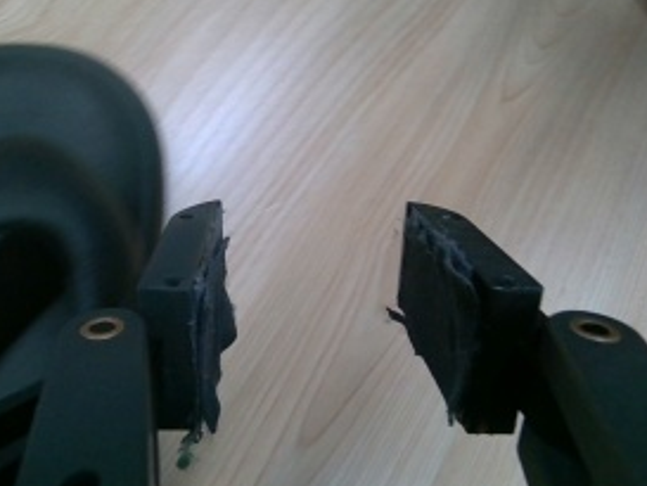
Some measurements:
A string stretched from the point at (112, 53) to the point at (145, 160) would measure 2.0 inches.
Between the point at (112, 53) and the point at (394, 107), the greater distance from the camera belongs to the point at (394, 107).
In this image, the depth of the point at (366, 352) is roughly 7.6 inches.
